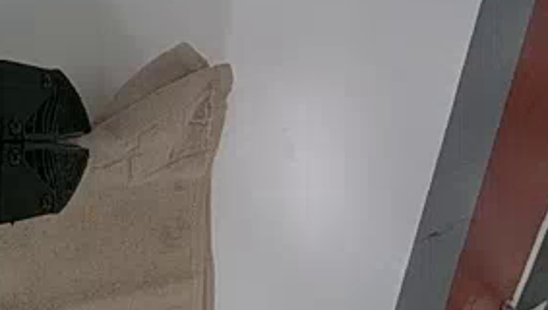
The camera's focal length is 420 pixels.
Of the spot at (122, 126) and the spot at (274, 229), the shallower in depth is the spot at (122, 126).
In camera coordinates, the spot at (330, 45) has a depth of 0.338 meters.
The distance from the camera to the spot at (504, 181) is 2.476 meters.
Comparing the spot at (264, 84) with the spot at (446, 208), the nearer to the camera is the spot at (264, 84).
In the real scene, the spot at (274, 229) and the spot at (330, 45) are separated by 0.176 meters, point to point.
